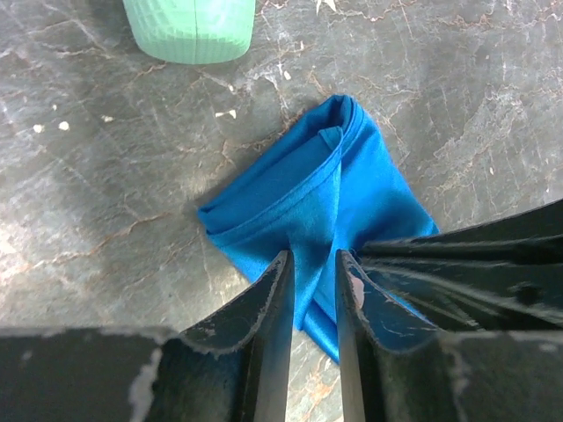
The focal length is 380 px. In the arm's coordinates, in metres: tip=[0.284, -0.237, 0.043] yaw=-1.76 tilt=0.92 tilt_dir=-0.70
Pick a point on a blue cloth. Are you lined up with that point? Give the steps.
Blue cloth: at (321, 198)
Spot straight below the gripper: (307, 257)
Gap right in the image ~ 0.006 m
Gap up in the image ~ 0.023 m
Image right, in the arm's axes = (cos(yaw), sin(yaw)) = (cos(-1.76), sin(-1.76)) = (-0.188, -0.982)
Image up, in the arm's axes = (-sin(yaw), cos(yaw)) = (0.982, -0.188)
Move = gap right * image right + gap up * image up = 0.006 * (-0.188, -0.982) + 0.023 * (0.982, -0.188) = (0.021, -0.010) m
Target = tip + move = (0.284, -0.237) + (0.021, -0.010) = (0.305, -0.247) m
Length of the move = sqrt(0.021**2 + (-0.010)**2) = 0.023 m
Lined up (within 0.02 m)? 0.023 >= 0.02, so no
